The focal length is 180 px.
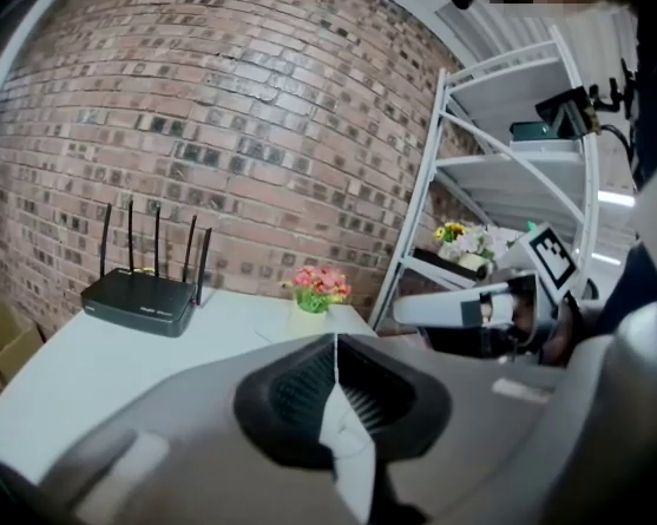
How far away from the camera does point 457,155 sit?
70.6cm

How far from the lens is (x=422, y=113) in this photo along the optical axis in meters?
0.568

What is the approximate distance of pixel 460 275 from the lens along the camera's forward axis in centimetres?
49.4

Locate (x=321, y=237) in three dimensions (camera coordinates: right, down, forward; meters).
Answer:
(-0.024, -0.083, 0.589)

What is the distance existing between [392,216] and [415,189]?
0.471 feet

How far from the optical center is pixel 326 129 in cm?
47.3

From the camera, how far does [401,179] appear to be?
633 millimetres

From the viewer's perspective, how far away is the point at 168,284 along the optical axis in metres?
0.354

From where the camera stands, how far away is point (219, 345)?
12.68 inches

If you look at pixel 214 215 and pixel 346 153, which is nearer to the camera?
pixel 214 215

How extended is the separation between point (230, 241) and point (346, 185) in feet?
1.349

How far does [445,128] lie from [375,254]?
721 mm

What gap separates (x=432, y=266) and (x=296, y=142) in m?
0.601

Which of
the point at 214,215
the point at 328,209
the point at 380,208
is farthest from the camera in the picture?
the point at 380,208

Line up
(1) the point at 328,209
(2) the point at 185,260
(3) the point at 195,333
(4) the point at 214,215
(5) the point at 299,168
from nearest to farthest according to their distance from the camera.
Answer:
(3) the point at 195,333
(2) the point at 185,260
(4) the point at 214,215
(5) the point at 299,168
(1) the point at 328,209

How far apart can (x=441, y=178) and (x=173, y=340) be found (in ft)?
3.365

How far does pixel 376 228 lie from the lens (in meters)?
0.658

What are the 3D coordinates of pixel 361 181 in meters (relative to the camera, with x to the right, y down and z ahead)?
(0.116, -0.283, 0.574)

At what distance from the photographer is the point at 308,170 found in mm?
502

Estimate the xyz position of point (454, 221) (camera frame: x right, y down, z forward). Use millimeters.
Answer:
(686, -213, 831)

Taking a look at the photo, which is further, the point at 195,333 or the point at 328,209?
the point at 328,209

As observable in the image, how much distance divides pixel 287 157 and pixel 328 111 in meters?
0.212

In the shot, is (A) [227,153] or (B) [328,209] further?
(B) [328,209]
